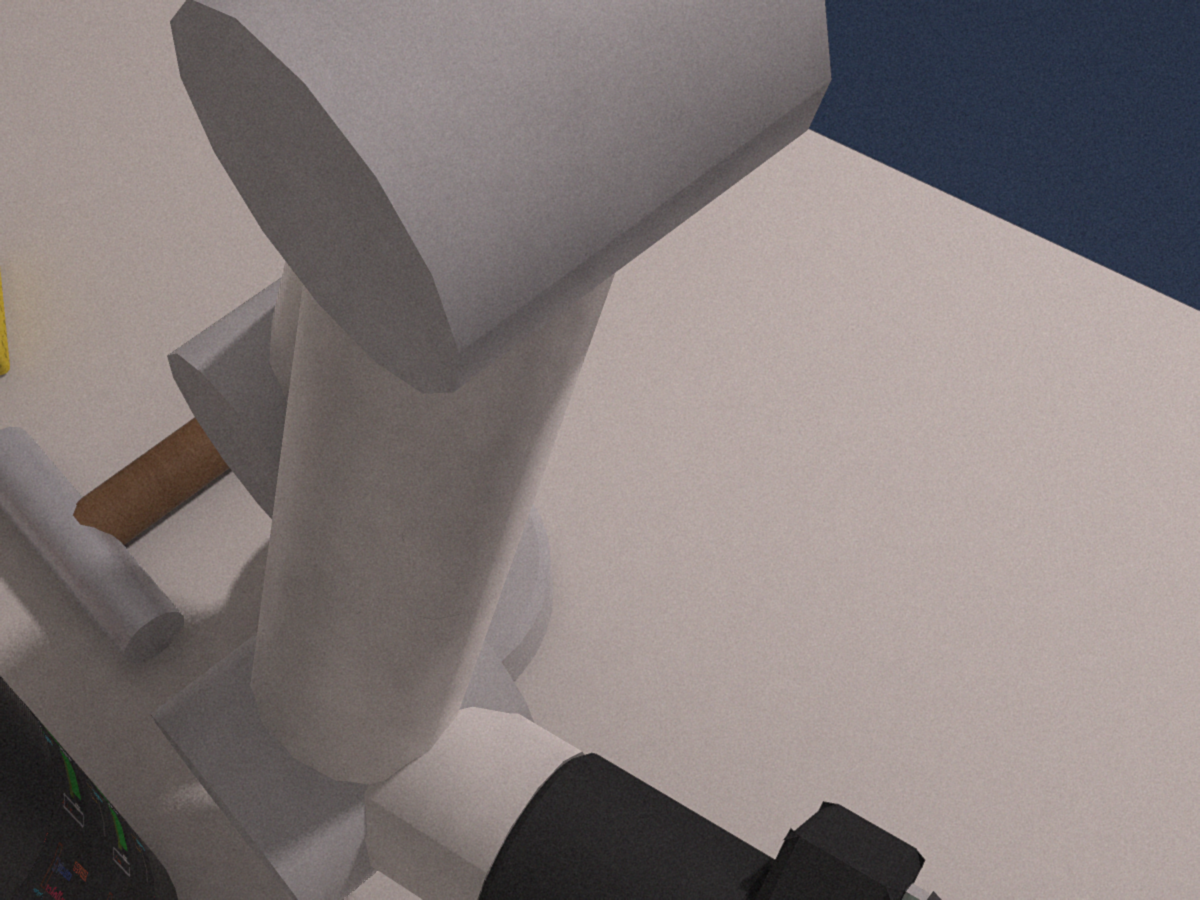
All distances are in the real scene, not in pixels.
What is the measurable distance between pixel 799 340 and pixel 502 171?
470 millimetres

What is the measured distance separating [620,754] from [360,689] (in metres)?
0.218

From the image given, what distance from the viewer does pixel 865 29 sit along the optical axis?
1890mm

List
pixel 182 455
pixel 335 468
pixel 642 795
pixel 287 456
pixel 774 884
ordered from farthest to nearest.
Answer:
pixel 182 455, pixel 642 795, pixel 774 884, pixel 287 456, pixel 335 468

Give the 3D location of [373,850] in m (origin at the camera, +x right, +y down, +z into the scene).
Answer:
(-0.066, 0.117, 0.499)

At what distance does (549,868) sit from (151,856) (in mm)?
191

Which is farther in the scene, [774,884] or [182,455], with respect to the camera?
[182,455]

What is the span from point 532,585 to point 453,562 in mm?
245

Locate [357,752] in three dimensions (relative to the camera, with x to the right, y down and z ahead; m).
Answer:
(-0.067, 0.084, 0.474)

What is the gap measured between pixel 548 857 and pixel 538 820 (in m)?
0.011

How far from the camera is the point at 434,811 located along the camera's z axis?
48.7 cm

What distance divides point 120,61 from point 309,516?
491 mm

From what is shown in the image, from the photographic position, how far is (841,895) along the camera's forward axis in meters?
0.452

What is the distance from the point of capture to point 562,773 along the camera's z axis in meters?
0.489

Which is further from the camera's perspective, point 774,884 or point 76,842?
point 76,842

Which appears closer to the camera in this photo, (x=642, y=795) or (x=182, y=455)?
(x=642, y=795)

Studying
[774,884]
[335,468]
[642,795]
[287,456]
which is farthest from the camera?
[642,795]

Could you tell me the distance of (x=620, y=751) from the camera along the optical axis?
2.109 ft

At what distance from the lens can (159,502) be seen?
676 mm

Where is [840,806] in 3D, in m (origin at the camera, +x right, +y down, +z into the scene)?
(0.069, 0.103, 0.494)

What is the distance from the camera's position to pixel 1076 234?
1.750 meters

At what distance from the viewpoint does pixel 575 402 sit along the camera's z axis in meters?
0.717

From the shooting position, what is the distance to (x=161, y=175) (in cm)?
77.9
